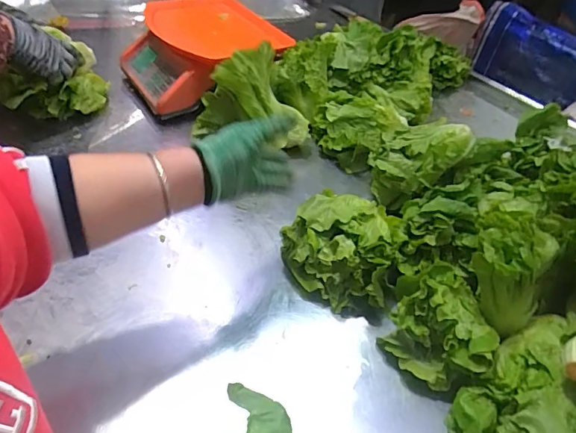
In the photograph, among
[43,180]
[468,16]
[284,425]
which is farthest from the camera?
[468,16]

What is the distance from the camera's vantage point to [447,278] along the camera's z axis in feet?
1.739

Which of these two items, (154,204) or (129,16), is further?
(129,16)

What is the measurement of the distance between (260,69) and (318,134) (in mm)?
192

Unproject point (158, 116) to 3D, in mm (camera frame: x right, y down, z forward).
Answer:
(-250, -193, 872)

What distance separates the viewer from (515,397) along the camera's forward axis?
42.9 cm

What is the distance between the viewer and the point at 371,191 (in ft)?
2.367

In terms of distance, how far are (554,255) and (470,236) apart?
0.331 feet

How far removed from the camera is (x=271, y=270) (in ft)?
2.028

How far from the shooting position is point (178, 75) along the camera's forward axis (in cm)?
84.1

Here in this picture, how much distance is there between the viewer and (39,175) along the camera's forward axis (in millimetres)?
363

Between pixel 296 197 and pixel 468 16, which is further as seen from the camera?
pixel 468 16

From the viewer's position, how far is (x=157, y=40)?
879mm

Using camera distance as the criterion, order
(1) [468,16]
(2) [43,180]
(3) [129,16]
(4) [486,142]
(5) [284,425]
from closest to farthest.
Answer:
(2) [43,180], (5) [284,425], (4) [486,142], (3) [129,16], (1) [468,16]

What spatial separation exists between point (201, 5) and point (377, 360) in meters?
0.880

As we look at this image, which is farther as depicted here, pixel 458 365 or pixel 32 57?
pixel 32 57

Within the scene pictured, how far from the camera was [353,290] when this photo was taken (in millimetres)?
553

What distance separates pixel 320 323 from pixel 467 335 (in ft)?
0.555

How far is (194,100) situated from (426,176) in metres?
0.453

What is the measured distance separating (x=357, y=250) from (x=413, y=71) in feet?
1.791

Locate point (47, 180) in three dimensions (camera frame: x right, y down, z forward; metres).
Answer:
(-0.194, -0.029, 0.364)

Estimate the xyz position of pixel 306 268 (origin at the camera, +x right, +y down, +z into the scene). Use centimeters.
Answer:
(2.4, 6.7, 58.1)

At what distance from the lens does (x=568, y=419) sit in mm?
404
